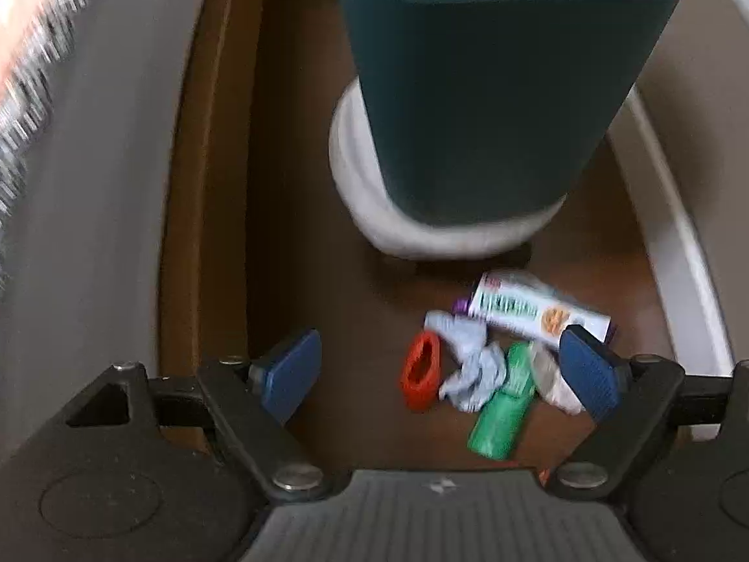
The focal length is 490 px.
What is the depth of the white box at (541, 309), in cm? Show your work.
Real size: about 6.4 cm
Edges: (531, 339), (549, 290)
Size in pixels = sqrt((549 - 531)^2 + (339 - 290)^2) = 52 px
Depth = focal length * real size / size in pixels = 490 * 6.4 / 52 = 60.3 cm
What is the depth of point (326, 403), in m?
0.564
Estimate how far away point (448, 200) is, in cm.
42.0
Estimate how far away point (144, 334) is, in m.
0.277
